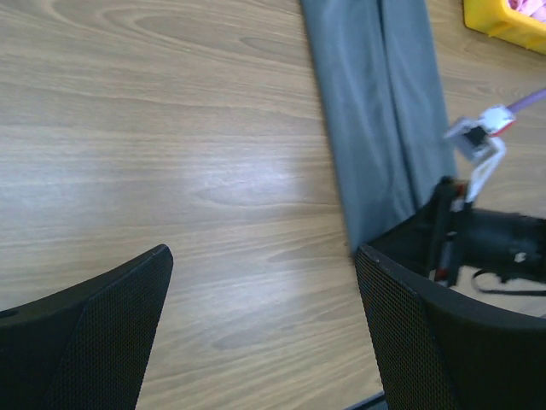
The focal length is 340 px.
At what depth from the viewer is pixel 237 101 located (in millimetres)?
317

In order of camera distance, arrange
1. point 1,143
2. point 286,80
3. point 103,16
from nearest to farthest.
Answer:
1. point 1,143
2. point 103,16
3. point 286,80

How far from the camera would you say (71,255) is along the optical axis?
9.67 inches

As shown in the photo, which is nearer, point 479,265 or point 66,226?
point 66,226

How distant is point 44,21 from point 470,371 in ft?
1.047

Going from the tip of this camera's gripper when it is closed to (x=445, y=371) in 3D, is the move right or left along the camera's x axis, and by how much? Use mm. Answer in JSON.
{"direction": "right", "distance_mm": 43}

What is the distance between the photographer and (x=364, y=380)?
0.388 metres

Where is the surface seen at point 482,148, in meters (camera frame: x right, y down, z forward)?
(0.174, -0.051, 0.278)

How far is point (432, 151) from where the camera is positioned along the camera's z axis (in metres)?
0.460

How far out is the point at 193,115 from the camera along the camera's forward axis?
295 millimetres

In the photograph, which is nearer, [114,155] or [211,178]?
[114,155]

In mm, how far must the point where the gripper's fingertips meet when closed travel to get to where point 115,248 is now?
164

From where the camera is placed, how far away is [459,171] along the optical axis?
1.613 feet

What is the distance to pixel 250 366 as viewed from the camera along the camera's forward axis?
0.316 metres

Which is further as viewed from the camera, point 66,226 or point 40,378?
point 66,226

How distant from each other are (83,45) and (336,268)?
311 mm

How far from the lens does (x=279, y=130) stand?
33.9cm

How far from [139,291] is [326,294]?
0.908 feet

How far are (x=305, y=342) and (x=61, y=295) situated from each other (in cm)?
29.8

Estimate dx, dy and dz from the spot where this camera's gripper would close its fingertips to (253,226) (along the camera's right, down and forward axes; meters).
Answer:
(-0.014, -0.002, 0.173)

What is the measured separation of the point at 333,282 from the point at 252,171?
0.153m

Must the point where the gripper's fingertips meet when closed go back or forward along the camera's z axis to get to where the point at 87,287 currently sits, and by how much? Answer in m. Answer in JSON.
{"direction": "back", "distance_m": 0.055}

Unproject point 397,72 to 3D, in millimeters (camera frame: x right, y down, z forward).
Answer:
(155, -174, 422)

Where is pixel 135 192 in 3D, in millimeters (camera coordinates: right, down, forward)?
(-113, -13, 269)

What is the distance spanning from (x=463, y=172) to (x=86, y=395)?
54.0 cm

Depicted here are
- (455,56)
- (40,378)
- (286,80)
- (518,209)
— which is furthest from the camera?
(518,209)

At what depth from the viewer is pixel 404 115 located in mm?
426
